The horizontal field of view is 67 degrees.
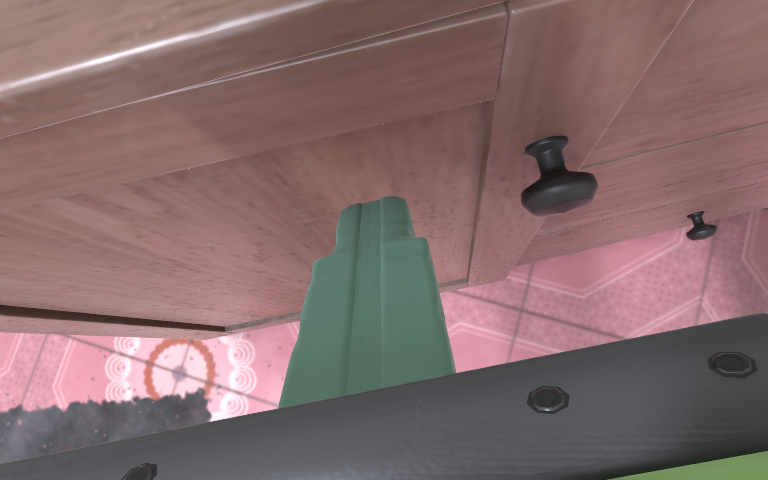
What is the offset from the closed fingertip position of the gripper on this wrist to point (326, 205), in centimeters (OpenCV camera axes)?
(-3.1, -1.8, 13.9)

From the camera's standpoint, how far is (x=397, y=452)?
0.212ft

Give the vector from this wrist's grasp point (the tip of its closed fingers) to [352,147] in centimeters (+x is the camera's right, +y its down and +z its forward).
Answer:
(-1.2, -3.8, 6.2)

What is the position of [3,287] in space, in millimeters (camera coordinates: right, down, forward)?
(-244, 30, 370)

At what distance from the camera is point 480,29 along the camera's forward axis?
0.522 ft

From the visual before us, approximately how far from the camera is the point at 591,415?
0.207 ft

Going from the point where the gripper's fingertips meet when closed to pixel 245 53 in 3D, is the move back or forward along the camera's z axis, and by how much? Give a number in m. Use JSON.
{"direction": "back", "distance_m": 0.038}

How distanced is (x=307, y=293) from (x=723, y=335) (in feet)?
0.28

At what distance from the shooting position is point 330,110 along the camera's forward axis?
0.19 meters

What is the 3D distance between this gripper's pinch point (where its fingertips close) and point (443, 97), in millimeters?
53

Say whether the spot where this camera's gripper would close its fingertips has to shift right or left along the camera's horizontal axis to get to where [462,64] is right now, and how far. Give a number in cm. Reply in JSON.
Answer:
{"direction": "right", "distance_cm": 2.5}

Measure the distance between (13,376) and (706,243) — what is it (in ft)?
3.76

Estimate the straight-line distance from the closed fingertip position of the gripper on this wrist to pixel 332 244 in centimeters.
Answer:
24.4

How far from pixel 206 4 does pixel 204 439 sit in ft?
0.35

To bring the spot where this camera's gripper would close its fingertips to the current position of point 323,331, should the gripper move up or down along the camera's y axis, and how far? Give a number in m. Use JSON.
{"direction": "down", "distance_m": 0.020}

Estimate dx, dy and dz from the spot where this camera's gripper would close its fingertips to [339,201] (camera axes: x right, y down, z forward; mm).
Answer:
(-24, -20, 136)

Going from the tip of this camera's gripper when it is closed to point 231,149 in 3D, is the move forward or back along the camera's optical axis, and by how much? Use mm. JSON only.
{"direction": "forward", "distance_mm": 21}

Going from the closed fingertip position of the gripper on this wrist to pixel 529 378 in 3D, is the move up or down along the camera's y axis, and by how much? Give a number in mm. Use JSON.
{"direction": "down", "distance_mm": 19}

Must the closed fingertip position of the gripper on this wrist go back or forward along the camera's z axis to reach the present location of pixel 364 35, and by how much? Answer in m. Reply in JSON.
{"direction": "back", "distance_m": 0.034}

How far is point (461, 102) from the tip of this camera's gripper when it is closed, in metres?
0.06
